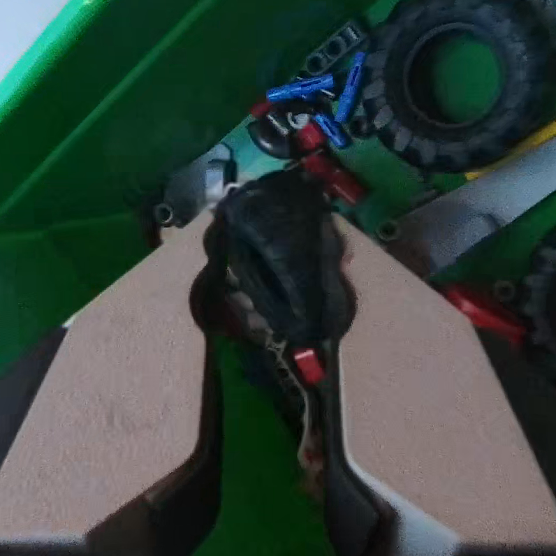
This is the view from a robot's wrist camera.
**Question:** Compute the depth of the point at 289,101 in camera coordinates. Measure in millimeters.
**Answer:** 196 mm

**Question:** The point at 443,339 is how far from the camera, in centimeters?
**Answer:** 9.3 cm

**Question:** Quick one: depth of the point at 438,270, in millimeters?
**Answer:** 194 mm

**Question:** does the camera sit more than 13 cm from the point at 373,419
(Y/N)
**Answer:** N

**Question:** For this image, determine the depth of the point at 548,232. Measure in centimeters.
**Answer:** 17.6 cm

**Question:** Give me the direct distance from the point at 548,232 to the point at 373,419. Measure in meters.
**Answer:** 0.126 m

